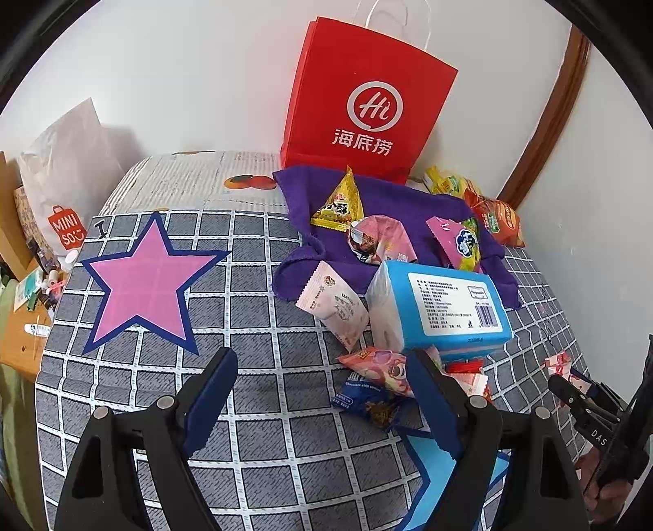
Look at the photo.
Query: Check whether point (240, 151) lies at a greater depth than point (165, 388). Reply YES or NO.
Result: YES
Query: Report the depth value at point (193, 161). A rough figure will do. Spell it out.
Result: thirty-seven centimetres
Query: Along the camera's optical axis, how much farther is point (479, 125) than point (415, 481)? A rough figure will do. Spell it out.
Result: twenty-eight centimetres
Query: how about point (467, 116), is it farther than 100 centimetres from the camera
Reply YES or NO.
Result: NO
Query: Tell me how far into the scene point (265, 474) sits, measured from the camera. A rough figure will do. Spell it out.
Result: fourteen centimetres
